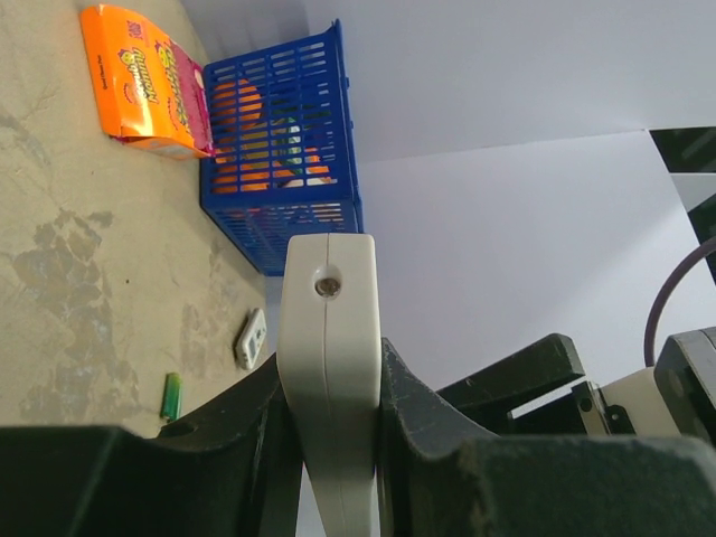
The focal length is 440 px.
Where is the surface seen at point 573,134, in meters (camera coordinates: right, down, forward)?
(0.476, -0.314, 0.988)

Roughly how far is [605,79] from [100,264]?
0.895 metres

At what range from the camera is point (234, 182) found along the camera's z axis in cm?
56.1

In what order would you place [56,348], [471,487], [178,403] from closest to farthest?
1. [471,487]
2. [56,348]
3. [178,403]

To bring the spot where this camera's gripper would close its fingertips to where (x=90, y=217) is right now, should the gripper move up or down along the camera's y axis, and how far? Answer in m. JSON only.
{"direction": "up", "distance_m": 0.066}

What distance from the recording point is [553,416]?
21.8 centimetres

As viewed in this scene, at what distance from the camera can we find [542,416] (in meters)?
0.222

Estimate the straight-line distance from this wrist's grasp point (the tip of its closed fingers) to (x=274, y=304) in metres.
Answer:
0.782

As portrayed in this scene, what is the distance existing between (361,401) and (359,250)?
32 mm

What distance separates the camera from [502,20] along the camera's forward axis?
665 mm

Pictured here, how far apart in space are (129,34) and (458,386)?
376 mm

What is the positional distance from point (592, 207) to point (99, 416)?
0.966 metres

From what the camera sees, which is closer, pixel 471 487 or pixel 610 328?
pixel 471 487

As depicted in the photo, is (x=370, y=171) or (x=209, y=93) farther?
(x=370, y=171)

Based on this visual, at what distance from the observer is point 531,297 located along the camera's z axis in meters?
0.892

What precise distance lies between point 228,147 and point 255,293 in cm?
29.9

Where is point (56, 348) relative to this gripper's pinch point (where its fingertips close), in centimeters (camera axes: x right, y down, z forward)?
(-19.1, 2.5, 13.0)

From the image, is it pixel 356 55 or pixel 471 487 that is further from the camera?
pixel 356 55

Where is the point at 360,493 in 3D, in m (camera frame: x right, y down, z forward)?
(-0.001, 0.063, 0.124)

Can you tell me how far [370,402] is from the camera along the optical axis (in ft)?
0.298

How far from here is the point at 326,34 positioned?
596mm

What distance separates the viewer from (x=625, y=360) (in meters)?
0.838

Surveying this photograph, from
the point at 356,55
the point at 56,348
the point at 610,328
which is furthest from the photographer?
the point at 610,328

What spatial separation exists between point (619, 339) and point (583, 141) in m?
0.456

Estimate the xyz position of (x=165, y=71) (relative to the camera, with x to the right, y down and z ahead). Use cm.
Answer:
(-18.2, -18.3, 39.3)

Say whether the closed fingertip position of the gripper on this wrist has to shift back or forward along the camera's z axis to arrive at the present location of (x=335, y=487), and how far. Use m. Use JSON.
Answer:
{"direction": "back", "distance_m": 0.027}

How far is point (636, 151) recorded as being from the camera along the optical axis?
3.217 feet
